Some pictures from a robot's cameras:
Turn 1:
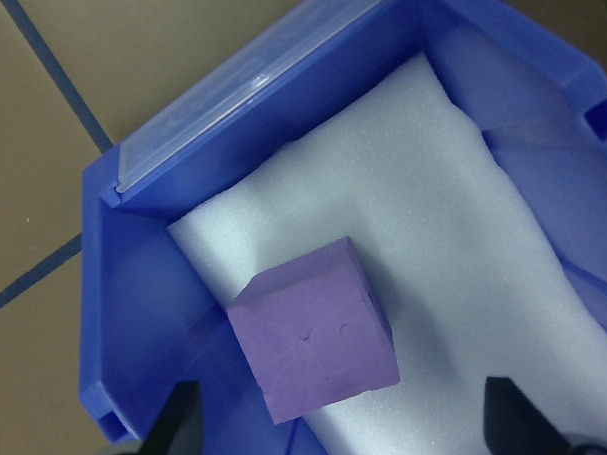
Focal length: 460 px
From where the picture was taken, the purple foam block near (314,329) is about 20.2 cm away.
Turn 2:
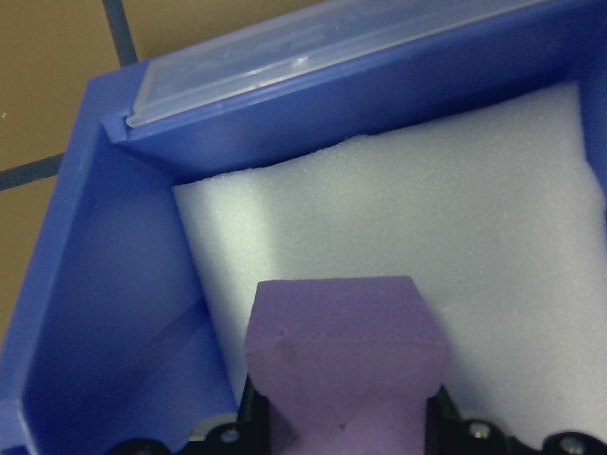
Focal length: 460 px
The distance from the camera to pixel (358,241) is 20.1 cm.
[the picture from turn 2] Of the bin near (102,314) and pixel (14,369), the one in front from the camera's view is pixel (14,369).
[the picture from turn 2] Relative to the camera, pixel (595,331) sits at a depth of 19.1 cm.
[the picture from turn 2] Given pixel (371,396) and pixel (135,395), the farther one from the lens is pixel (135,395).
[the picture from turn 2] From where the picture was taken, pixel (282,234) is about 20.6 cm away.
